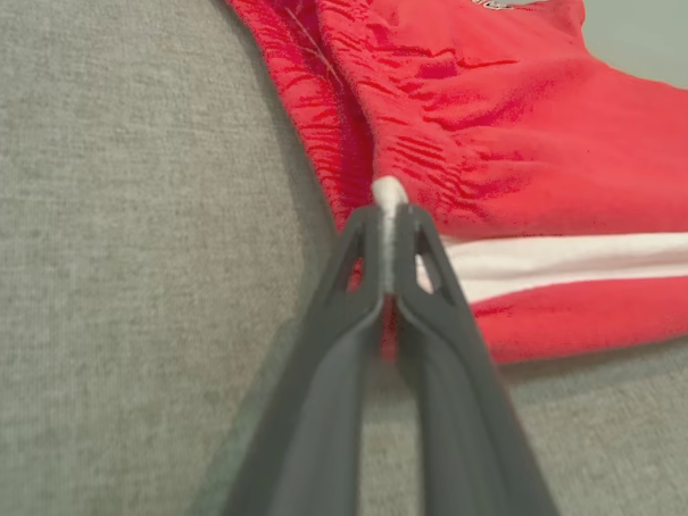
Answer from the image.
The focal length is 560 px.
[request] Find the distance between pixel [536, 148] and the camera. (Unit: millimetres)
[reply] approx. 189 millimeters
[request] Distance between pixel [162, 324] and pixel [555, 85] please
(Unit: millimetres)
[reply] approx. 192 millimeters
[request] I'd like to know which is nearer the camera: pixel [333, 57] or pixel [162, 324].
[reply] pixel [162, 324]
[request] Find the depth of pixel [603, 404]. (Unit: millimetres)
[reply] approx. 150 millimeters
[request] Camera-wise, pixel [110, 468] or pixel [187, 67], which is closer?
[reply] pixel [110, 468]
